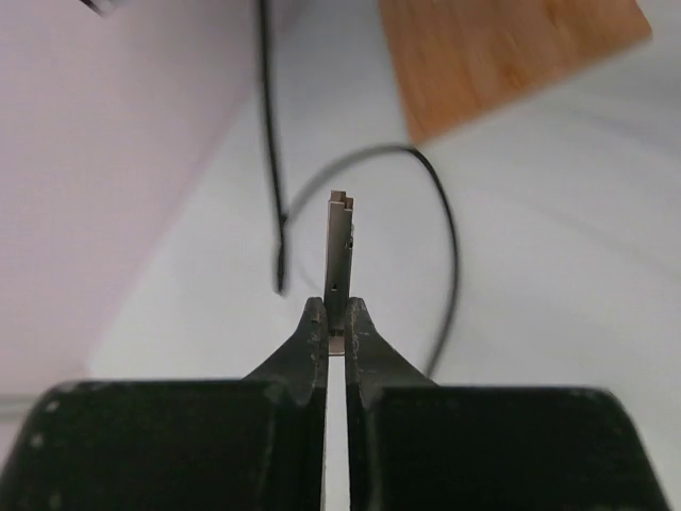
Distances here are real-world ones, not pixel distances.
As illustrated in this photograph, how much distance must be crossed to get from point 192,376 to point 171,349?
0.06m

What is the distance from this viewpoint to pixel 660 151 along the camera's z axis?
0.32m

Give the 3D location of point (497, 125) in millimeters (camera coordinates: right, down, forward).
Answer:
(147, -128, 397)

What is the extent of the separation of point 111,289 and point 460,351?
1.771 ft

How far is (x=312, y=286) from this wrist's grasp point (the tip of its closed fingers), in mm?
319

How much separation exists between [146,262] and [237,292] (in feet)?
0.72

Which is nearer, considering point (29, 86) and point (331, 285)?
point (331, 285)

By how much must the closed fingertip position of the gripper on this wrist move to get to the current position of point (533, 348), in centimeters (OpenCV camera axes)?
(15.5, 5.5, 18.5)

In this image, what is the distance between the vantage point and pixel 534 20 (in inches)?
15.30

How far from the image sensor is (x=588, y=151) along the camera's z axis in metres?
0.35

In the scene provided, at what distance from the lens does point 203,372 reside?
0.52 metres

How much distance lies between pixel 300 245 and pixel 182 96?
0.934 ft

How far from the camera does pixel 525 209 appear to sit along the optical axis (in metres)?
0.36

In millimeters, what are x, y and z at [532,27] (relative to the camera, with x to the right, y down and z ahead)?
(178, -218, 388)

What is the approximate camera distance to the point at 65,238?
22.03 inches

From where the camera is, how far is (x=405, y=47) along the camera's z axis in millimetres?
466

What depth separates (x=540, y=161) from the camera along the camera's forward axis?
368 millimetres

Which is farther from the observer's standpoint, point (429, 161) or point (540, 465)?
point (429, 161)

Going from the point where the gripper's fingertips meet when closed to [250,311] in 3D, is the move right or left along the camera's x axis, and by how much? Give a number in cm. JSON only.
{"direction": "left", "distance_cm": 11.2}

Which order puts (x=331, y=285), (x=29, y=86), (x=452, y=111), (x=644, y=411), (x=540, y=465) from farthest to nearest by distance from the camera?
(x=29, y=86) → (x=452, y=111) → (x=644, y=411) → (x=331, y=285) → (x=540, y=465)

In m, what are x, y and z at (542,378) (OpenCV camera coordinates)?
(0.156, 0.094, 0.326)

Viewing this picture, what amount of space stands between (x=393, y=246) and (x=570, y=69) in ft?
0.73

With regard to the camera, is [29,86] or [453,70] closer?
[453,70]

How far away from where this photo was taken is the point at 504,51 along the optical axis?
0.40 metres

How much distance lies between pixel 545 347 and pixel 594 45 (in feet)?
0.86

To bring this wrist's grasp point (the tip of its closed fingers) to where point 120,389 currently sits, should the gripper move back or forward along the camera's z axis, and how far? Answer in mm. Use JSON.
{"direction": "back", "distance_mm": 115}

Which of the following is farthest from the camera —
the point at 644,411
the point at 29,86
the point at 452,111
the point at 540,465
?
the point at 29,86
